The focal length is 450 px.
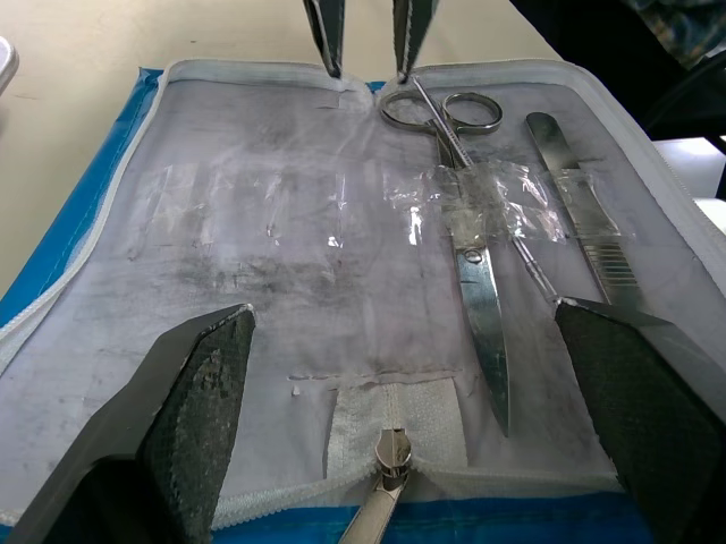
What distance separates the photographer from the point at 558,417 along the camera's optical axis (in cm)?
9.1

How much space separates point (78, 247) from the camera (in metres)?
0.12

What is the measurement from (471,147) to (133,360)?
119mm

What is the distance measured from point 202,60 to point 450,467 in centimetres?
17.2

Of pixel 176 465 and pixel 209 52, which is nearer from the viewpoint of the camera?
pixel 176 465

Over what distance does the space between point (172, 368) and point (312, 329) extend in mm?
41

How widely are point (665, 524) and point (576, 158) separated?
4.49 inches

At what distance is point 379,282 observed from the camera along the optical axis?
0.11m

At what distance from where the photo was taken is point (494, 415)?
0.302 feet

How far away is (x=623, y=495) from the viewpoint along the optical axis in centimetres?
8.0

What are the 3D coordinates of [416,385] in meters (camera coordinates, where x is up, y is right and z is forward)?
(-0.024, 0.011, 0.095)

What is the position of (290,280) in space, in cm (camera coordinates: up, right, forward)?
(-0.2, -1.8, 11.2)

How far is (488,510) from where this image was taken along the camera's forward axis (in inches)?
3.18

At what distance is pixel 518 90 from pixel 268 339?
14.2cm

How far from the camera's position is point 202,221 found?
12.3cm

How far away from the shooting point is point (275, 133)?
0.500ft

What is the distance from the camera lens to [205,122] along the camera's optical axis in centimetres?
15.6

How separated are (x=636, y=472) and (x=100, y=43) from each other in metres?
0.27

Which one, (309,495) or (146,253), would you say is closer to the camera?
(309,495)

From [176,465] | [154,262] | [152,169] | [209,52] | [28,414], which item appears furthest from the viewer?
[209,52]

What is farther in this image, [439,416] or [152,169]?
[152,169]

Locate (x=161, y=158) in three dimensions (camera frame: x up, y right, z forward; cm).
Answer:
(3.6, -6.5, 14.3)

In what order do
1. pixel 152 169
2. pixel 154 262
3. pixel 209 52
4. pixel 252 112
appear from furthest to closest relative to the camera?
pixel 209 52
pixel 252 112
pixel 152 169
pixel 154 262
